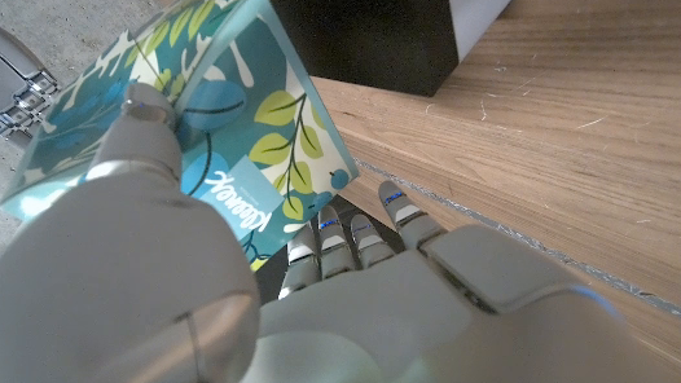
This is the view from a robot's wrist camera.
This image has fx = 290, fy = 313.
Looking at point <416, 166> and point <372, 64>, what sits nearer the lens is point <372, 64>.
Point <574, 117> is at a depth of 0.194m.
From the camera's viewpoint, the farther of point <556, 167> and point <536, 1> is point <556, 167>.
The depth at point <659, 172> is 0.183m.
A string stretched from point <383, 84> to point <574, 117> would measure 0.130m.
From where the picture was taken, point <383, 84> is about 0.166m away.
